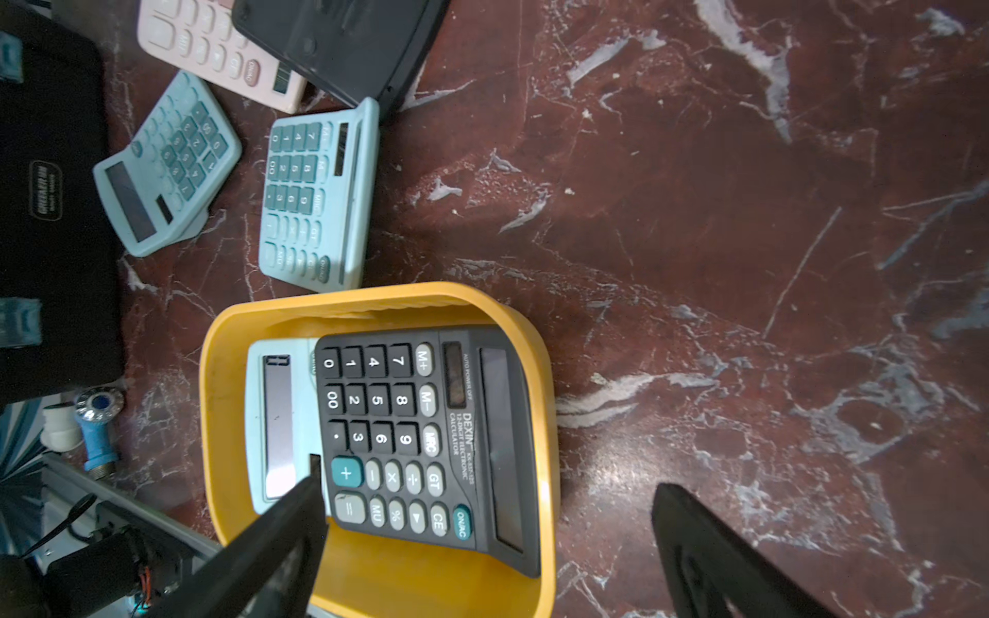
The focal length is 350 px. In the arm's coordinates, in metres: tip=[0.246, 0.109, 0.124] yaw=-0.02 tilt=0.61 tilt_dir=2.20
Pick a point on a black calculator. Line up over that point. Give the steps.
Black calculator: at (424, 395)
Going straight down, the gripper lands at: (538, 438)
Gap right in the picture ~ -0.074 m
Gap up in the picture ~ 0.004 m
Picture right, in the arm's axes = (cos(yaw), sin(yaw)) = (cos(-0.02), sin(-0.02)) = (1.000, -0.020)
Picture up, in the arm's axes = (-sin(yaw), cos(yaw)) = (0.020, 1.000)
Move = gap right * picture right + gap up * picture up = -0.074 * (1.000, -0.020) + 0.004 * (0.020, 1.000) = (-0.074, 0.005) m
Target = tip + move = (0.246, 0.109) + (-0.074, 0.005) = (0.172, 0.114) m
Distance to move = sqrt((-0.074)**2 + 0.005**2) = 0.074 m
Lined up before the move (within 0.02 m)? 0.074 >= 0.02, so no
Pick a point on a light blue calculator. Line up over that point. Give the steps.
Light blue calculator: at (159, 181)
Going straight down, the gripper lands at: (538, 438)
Gap right in the picture ~ -0.388 m
Gap up in the picture ~ 0.163 m
Picture right, in the arm's axes = (cos(yaw), sin(yaw)) = (cos(-0.02), sin(-0.02)) = (1.000, -0.020)
Picture up, in the arm's axes = (-sin(yaw), cos(yaw)) = (0.020, 1.000)
Move = gap right * picture right + gap up * picture up = -0.388 * (1.000, -0.020) + 0.163 * (0.020, 1.000) = (-0.385, 0.171) m
Target = tip + move = (0.246, 0.109) + (-0.385, 0.171) = (-0.139, 0.280) m
Distance to move = sqrt((-0.385)**2 + 0.171**2) = 0.421 m
Lined up before the move (within 0.02 m)? 0.421 >= 0.02, so no
